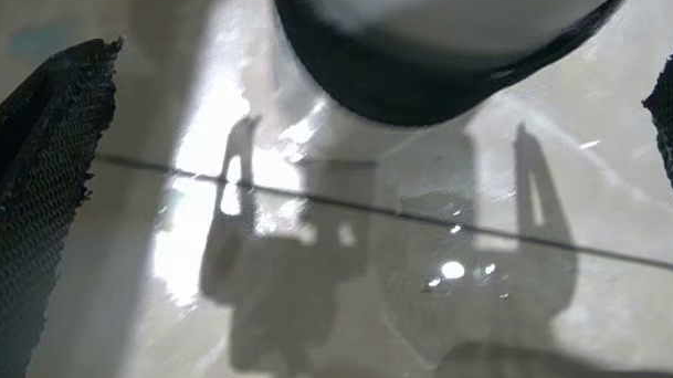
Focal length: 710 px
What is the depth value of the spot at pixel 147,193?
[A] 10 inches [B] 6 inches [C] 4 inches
A
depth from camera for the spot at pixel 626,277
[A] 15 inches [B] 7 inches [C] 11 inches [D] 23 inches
C
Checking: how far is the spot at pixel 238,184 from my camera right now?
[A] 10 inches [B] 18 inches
A
